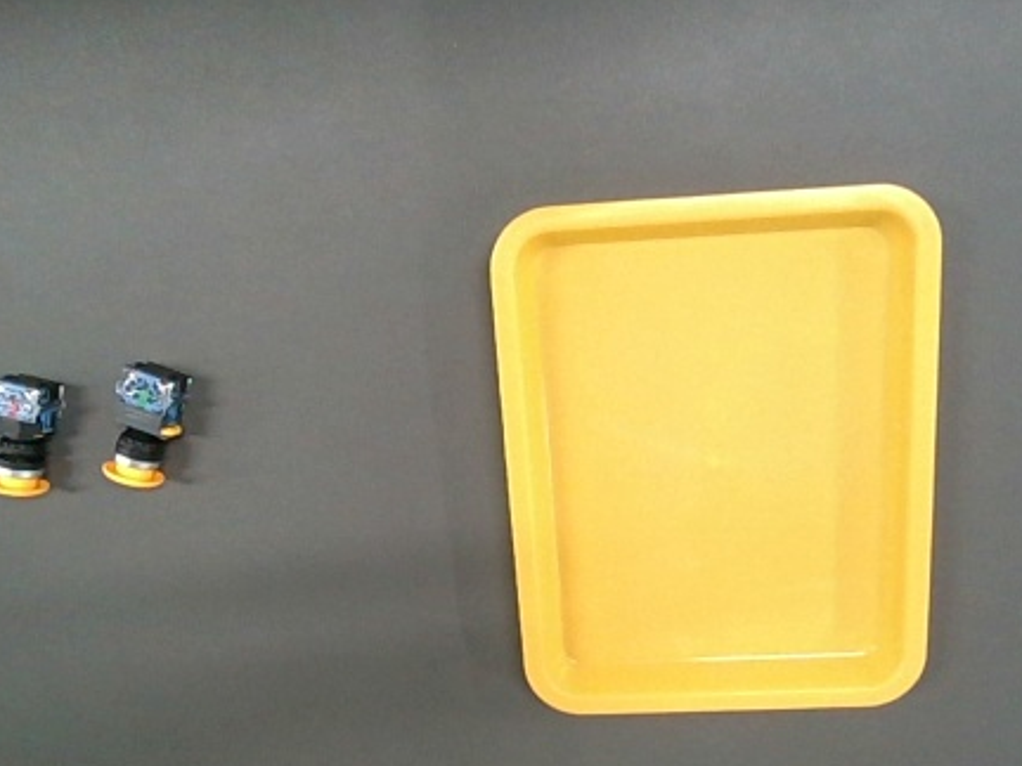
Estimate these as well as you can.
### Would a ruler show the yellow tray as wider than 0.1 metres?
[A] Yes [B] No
[A] Yes

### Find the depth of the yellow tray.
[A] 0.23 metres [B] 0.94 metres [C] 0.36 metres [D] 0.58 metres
[D] 0.58 metres

